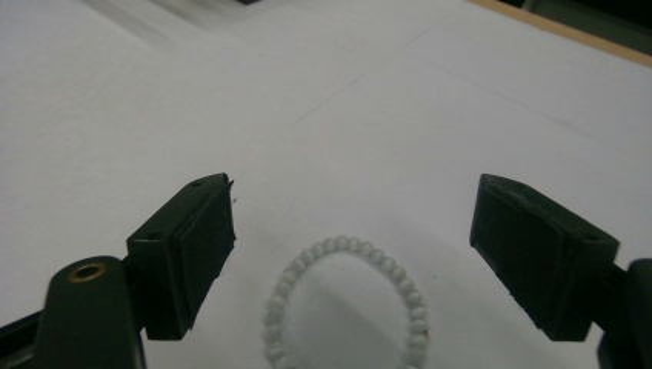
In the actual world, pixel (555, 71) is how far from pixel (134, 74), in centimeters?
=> Straight line: 32.9 cm.
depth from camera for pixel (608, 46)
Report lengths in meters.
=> It's 0.349 m away.
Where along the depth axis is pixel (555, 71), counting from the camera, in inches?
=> Looks like 11.2 in.
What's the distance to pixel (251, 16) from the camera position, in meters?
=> Roughly 0.280 m.
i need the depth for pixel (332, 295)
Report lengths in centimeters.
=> 13.9 cm or so.
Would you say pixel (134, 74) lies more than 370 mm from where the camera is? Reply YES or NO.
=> NO
